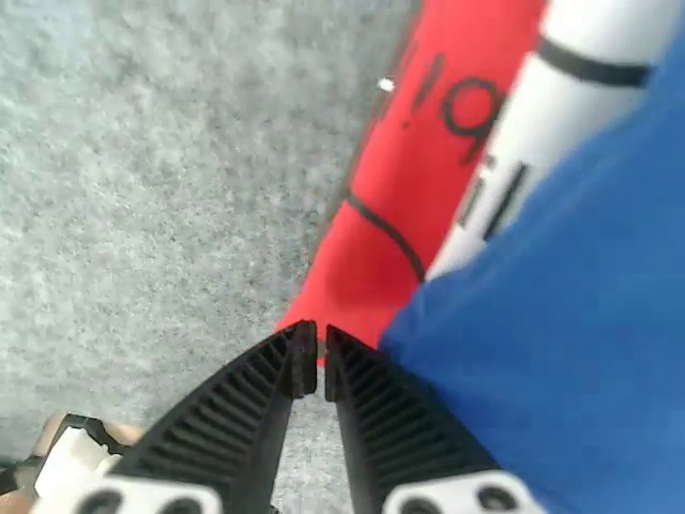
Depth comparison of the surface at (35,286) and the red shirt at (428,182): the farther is the surface at (35,286).
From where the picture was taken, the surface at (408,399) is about four inches away.
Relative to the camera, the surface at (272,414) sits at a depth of four inches.
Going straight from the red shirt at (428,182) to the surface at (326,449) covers seven inches.
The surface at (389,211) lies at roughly five inches from the camera.
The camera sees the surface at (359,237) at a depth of five inches.
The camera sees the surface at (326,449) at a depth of nine inches.
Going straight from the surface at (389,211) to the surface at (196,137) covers three inches.
